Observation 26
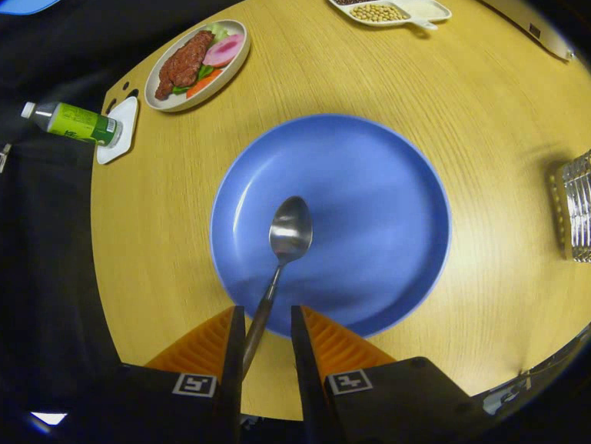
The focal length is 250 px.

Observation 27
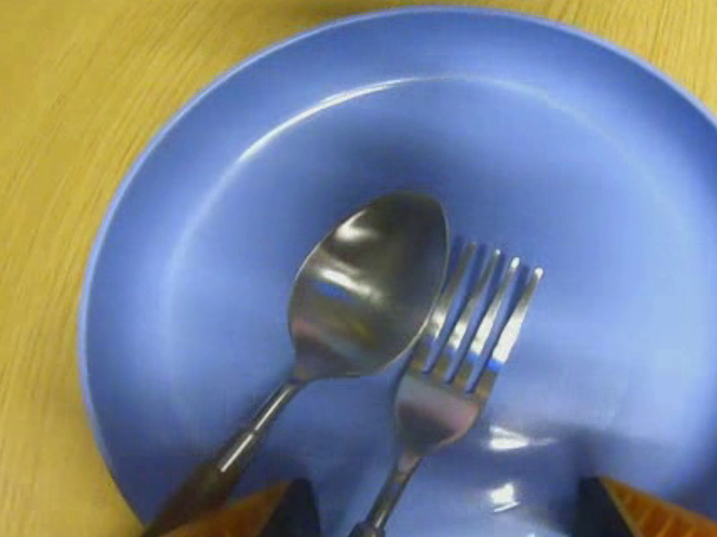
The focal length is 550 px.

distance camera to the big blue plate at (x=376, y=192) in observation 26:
197 millimeters
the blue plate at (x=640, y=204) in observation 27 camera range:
153 millimeters
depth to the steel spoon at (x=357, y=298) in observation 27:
153 millimeters
